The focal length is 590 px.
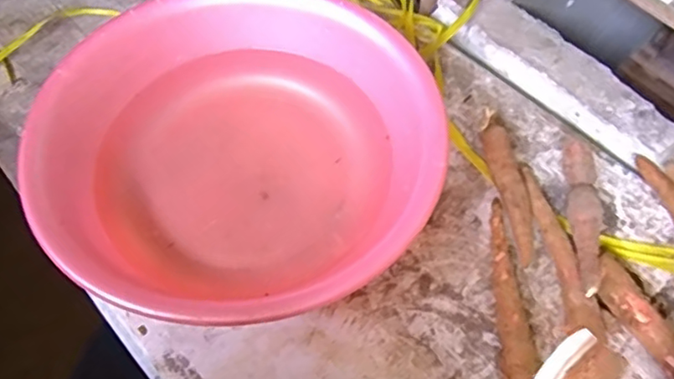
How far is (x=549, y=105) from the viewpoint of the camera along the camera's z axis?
2.544 ft

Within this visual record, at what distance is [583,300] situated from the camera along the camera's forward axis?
594mm

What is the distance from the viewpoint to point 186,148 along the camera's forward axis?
676mm

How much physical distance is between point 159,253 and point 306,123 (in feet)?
0.741

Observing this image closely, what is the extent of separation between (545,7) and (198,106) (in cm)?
59.6

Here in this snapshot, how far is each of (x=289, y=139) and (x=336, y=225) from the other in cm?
12.5

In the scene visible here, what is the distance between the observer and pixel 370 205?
0.638 metres

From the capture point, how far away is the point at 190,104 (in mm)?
701

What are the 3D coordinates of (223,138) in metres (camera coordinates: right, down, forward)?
(-0.134, -0.060, 0.689)

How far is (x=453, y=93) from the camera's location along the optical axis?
2.508 feet

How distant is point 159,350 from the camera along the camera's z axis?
58.1cm

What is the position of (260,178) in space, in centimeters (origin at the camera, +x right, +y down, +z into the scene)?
(-8.8, -1.3, 67.2)

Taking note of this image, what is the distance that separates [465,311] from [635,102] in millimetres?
358

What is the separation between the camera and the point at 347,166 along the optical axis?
0.664m

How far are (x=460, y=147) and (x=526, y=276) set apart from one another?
0.172 m

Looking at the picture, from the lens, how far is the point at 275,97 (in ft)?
2.331

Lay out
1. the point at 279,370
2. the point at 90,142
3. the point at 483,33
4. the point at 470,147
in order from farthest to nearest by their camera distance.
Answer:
the point at 483,33 → the point at 470,147 → the point at 90,142 → the point at 279,370

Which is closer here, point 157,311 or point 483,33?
point 157,311

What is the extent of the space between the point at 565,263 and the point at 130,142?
0.491 metres

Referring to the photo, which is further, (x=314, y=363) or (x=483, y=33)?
(x=483, y=33)

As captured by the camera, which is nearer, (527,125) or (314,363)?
(314,363)

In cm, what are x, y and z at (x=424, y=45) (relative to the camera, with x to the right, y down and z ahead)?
(11.8, -19.4, 80.0)

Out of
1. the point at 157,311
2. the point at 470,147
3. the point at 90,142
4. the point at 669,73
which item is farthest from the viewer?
the point at 669,73
